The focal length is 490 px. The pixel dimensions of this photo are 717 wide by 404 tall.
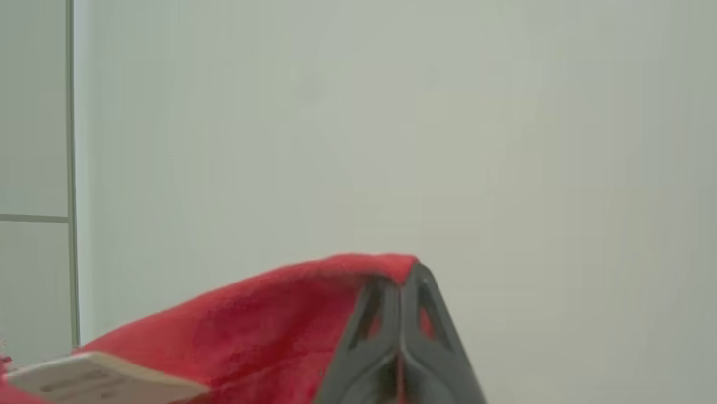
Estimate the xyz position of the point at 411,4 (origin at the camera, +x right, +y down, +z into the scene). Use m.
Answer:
(0.057, -0.209, 0.517)

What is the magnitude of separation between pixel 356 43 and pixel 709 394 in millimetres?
501

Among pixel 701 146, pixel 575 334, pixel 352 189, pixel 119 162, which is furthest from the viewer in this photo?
pixel 119 162

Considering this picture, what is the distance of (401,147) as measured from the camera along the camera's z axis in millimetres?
526

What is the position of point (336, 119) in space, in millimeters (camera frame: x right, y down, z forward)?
(-24, -94, 559)

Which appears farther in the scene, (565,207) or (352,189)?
(352,189)

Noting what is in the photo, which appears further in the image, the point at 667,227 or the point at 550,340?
the point at 550,340

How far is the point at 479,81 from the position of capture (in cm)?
48.6

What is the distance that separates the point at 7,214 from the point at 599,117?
0.780 metres

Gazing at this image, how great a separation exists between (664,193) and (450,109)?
8.72 inches

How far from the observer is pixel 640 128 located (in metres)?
0.422

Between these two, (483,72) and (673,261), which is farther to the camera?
(483,72)

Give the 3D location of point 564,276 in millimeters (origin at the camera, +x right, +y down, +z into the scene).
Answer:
(203, 73, 454)

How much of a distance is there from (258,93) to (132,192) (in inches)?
9.36

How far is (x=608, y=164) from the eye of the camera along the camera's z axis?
0.434 metres

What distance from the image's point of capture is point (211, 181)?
25.15 inches

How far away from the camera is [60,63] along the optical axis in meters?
0.718

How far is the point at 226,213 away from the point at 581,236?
422 mm

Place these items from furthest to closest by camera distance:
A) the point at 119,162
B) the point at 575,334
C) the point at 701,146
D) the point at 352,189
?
the point at 119,162, the point at 352,189, the point at 575,334, the point at 701,146

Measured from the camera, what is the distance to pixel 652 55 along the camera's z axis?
1.372 ft

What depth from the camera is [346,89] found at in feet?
1.811

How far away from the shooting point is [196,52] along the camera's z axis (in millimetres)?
639

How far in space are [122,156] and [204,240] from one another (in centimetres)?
17.2
